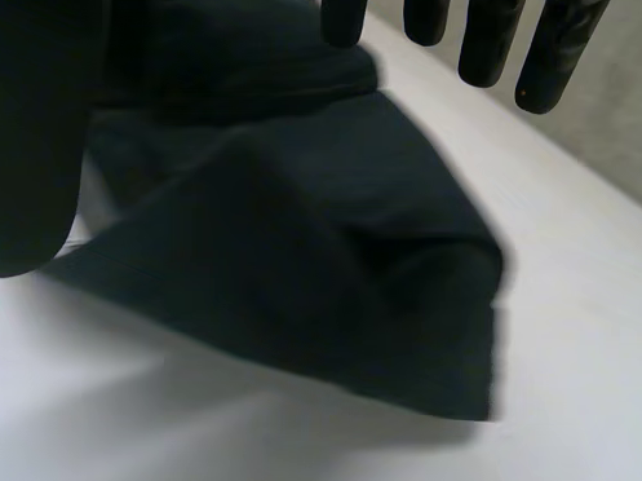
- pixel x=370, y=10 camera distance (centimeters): 83.9
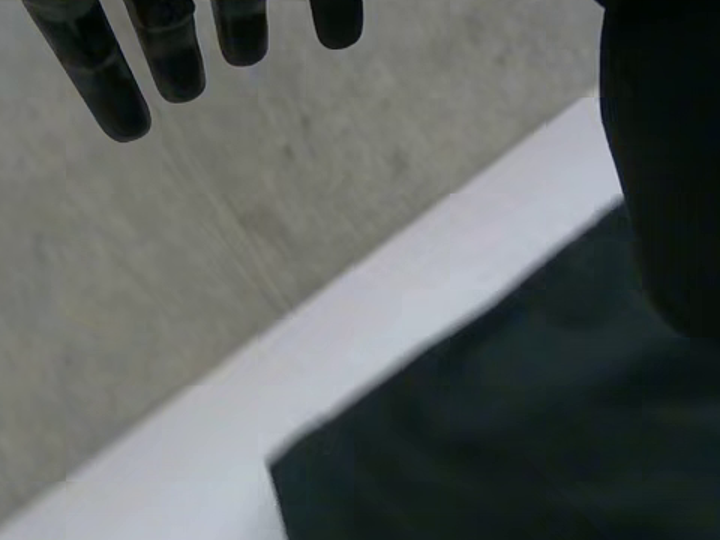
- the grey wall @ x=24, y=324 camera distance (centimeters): 55.2
